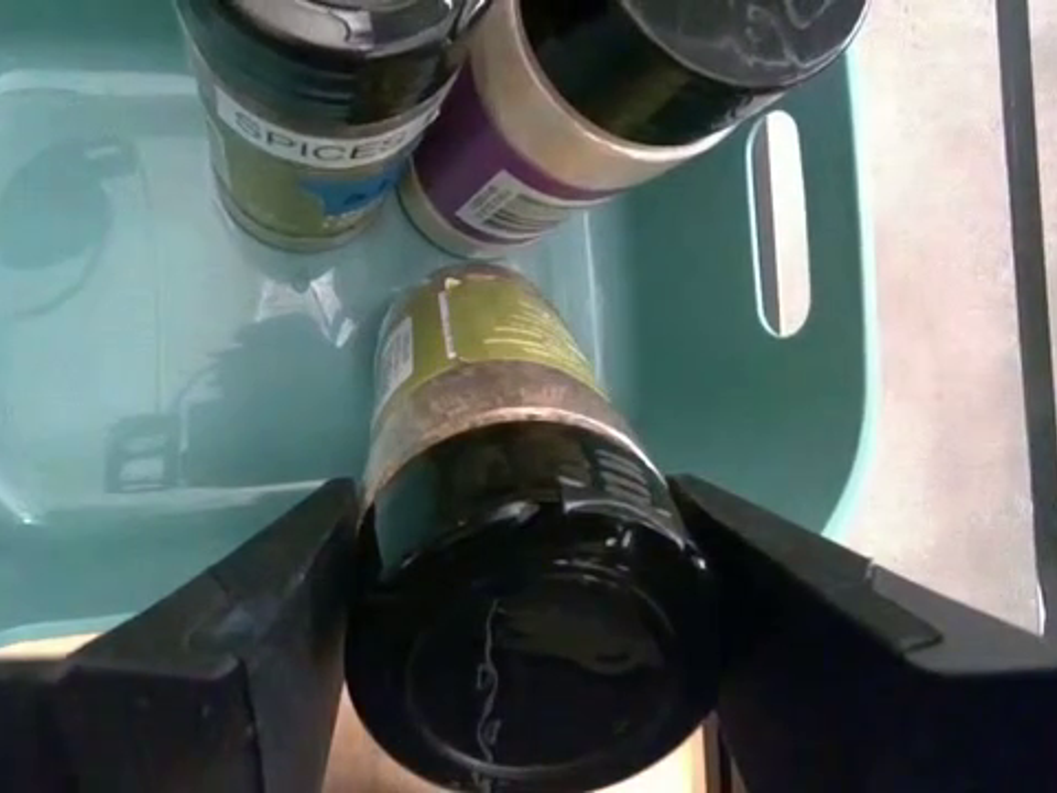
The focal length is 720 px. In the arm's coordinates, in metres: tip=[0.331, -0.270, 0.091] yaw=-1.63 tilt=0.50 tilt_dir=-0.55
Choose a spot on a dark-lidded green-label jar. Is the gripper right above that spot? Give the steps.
Dark-lidded green-label jar: at (500, 485)
Where the gripper would land: (501, 518)
Gap right in the image: about -0.010 m
Gap up in the image: about 0.006 m
Image right, in the arm's axes = (cos(yaw), sin(yaw)) = (cos(-1.63), sin(-1.63)) = (-0.059, -0.998)
Image up, in the arm's axes = (-sin(yaw), cos(yaw)) = (0.998, -0.059)
Move = gap right * image right + gap up * image up = -0.010 * (-0.059, -0.998) + 0.006 * (0.998, -0.059) = (0.007, 0.010) m
Goal = tip + move = (0.331, -0.270) + (0.007, 0.010) = (0.338, -0.260) m
Length of the move = sqrt(0.007^2 + 0.010^2) = 0.012 m
Lined up (within 0.02 m)? 0.012 < 0.02, so yes
